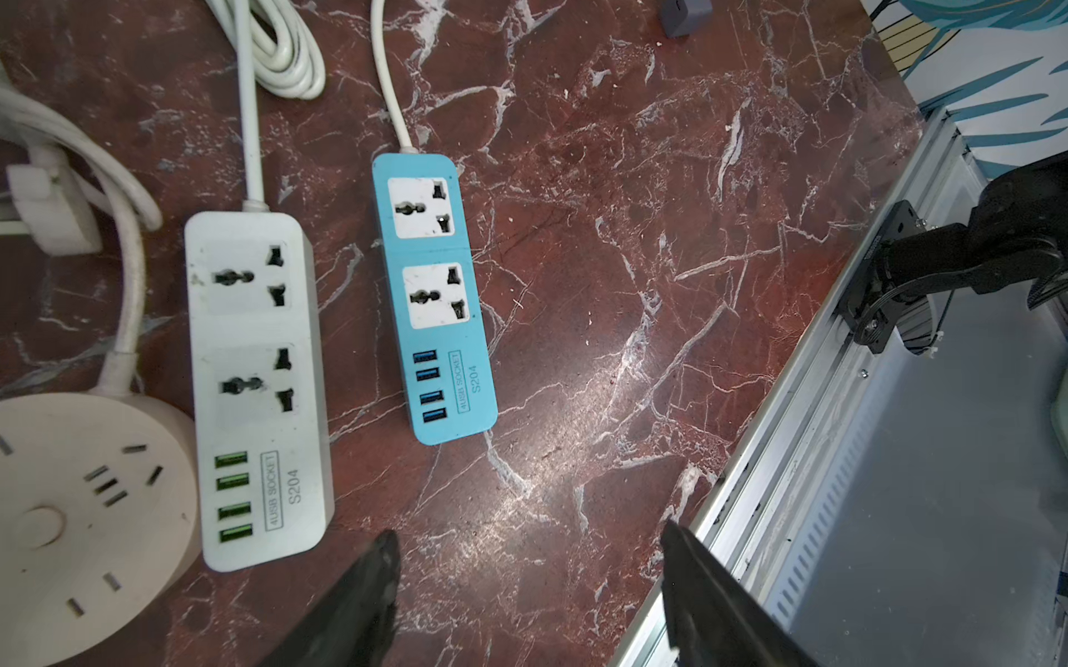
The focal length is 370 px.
If the robot clears objects from left to right in the image, which does it pick first, the white power strip located at (250,269) or the blue power strip located at (450,392)?
The white power strip.
If the blue power strip located at (450,392) slid into the white power strip located at (250,269), which way would the white power strip located at (250,269) get knocked from the camera's view, right or left?
Left.
